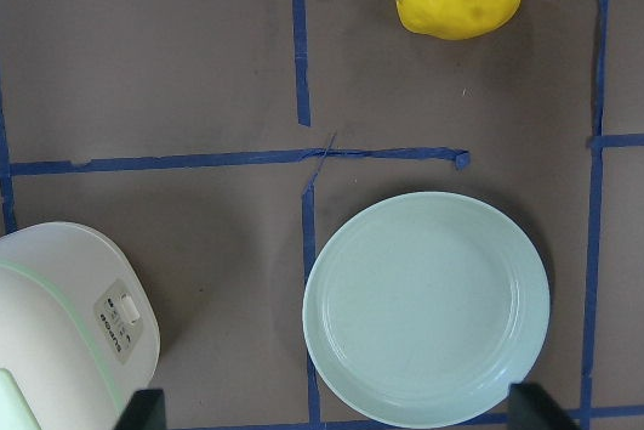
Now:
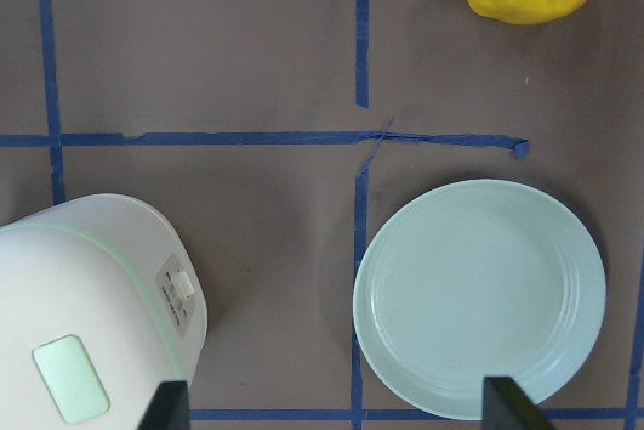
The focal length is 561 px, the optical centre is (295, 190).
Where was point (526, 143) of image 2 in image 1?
[467, 154]
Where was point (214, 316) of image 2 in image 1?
[168, 337]
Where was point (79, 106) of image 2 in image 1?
[25, 135]
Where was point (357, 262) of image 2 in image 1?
[306, 278]
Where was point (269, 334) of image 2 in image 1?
[225, 352]
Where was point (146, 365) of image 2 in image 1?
[79, 395]
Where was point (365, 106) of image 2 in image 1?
[307, 124]
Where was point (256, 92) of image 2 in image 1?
[199, 115]
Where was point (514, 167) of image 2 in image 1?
[456, 178]
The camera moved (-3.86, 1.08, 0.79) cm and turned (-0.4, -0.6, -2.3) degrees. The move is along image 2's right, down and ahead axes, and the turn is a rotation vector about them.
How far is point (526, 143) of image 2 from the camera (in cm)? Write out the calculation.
Same point in image 1: (467, 154)
Lens distortion: small
With the camera's turn undone = (467, 154) rotated by (0.4, 0.6, 2.3) degrees = (475, 157)
Disparity in x = 475 - 526 = -51 px
Pixels from centre = 475 - 295 = 180 px
Depth = (focal length · move right - pixels from centre · move ahead) / disparity = (561 · (-3.86) - 180 · 0.79) / (-51) = (-2165.46 - 142.2) / (-51) = -2307.66 / (-51) = 45.2 cm
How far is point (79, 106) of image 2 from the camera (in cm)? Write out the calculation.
Same point in image 1: (25, 135)
Lens distortion: small
With the camera's turn undone = (25, 135) rotated by (0.4, 0.6, 2.3) degrees = (34, 121)
Disparity in x = 34 - 79 = -45 px
Pixels from centre = 34 - 295 = -261 px
Depth = (focal length · move right - pixels from centre · move ahead) / disparity = (561 · (-3.86) - (-261) · 0.79) / (-45) = (-2165.46 - (-206.19)) / (-45) = -1959.27 / (-45) = 43.5 cm
